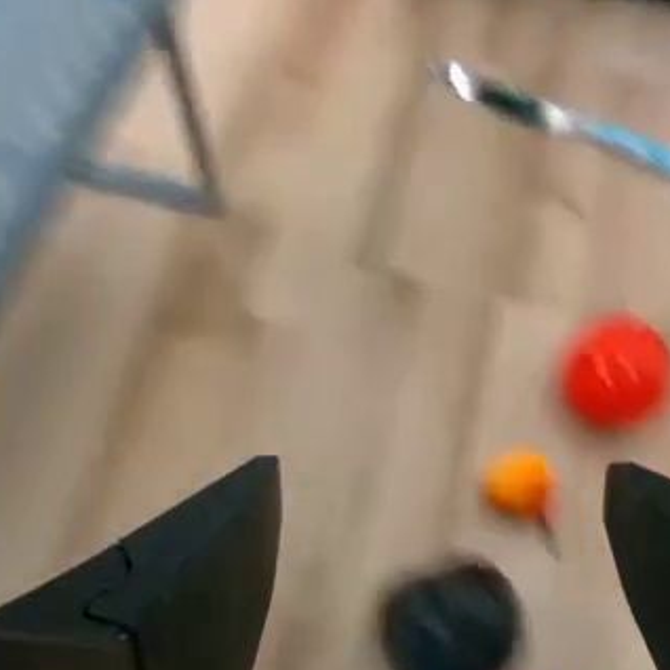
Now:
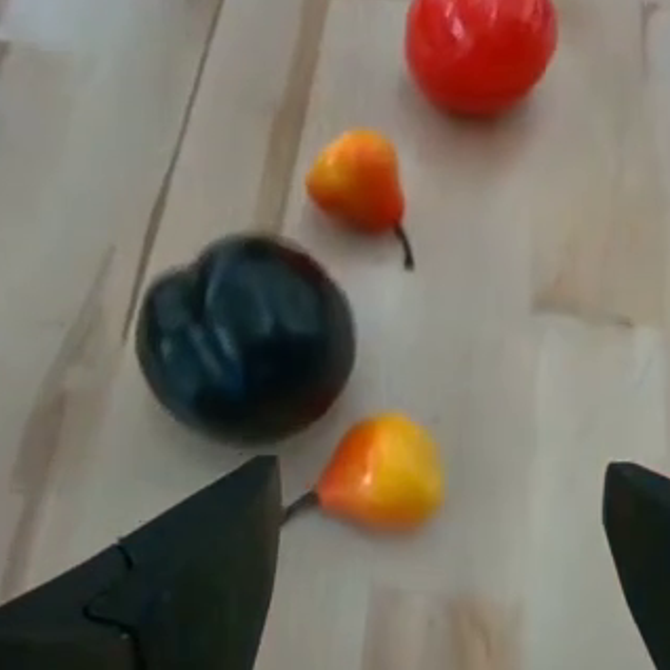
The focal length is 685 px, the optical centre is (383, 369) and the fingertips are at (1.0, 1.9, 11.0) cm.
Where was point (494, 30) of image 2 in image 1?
[631, 382]
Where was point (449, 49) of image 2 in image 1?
[597, 393]
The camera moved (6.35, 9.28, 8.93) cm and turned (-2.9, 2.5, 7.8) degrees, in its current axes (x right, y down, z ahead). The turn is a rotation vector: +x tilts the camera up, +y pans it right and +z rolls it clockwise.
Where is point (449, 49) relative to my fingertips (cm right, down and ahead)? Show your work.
Match in image 1: (597, 393)
Lens distortion: small
Corrected for the turn = (597, 393) rotated by (2.9, -2.5, -7.8) degrees = (564, 331)
Parallax in y = 331 - 49 = 282 px
Pixels from centre = 331 - 369 = -38 px
Depth = (focal length × move down - pixels from centre × move ahead) / parallax = (685 × 9.28 - (-38) × 8.93) / 282 = (6356.8 - (-339.34)) / 282 = 6696.14 / 282 = 23.7 cm
Right of the camera = (x - centre x) × depth / focal length = (449 - 383) × 23.7 / 685 = 2.3 cm
Down from the camera = (y - centre y) × depth / focal length = (49 - 369) × 23.7 / 685 = -11.1 cm
Offset = (right, down, depth) - fingertips = (2.3, -11.1, 23.7) - (1.0, 1.9, 11.0) = (1.3, -13.0, 12.7) cm
Would closing now pinch that exact spot? no
